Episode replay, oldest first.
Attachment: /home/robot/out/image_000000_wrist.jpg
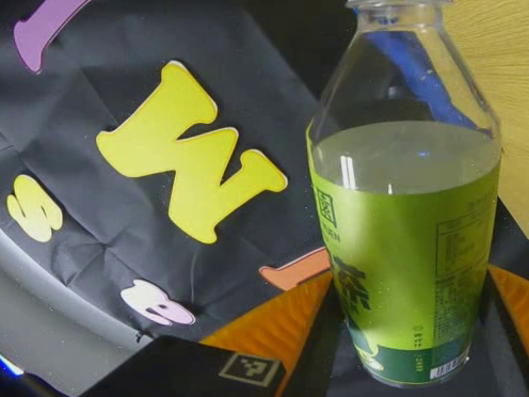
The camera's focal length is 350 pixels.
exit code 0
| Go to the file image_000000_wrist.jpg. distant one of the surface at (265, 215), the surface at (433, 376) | The surface at (265, 215). |
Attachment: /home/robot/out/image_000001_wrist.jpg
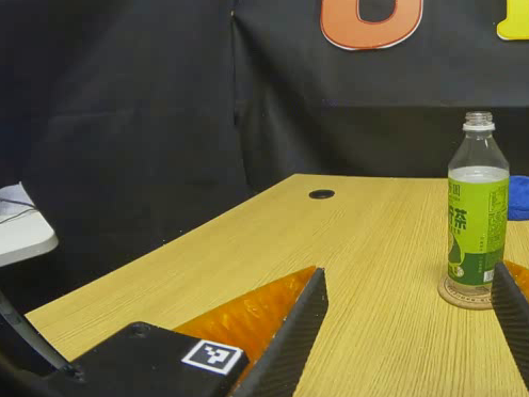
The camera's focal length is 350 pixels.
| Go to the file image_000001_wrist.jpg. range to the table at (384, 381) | 22cm. |
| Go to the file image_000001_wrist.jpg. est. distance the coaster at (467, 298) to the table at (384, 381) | 13cm. |
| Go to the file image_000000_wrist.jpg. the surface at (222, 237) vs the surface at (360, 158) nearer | The surface at (360, 158). |
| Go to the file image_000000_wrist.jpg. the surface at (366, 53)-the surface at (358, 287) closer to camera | The surface at (366, 53). |
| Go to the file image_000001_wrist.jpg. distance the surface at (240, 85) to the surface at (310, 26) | 26cm. |
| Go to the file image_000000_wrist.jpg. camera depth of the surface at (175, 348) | 9cm. |
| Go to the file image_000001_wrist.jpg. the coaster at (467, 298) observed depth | 27cm. |
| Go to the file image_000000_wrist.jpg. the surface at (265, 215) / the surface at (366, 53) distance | 65cm. |
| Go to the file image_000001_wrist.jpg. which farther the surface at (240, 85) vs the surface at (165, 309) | The surface at (240, 85). |
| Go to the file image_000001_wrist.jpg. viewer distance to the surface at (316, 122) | 78cm. |
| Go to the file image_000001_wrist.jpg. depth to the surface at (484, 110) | 55cm. |
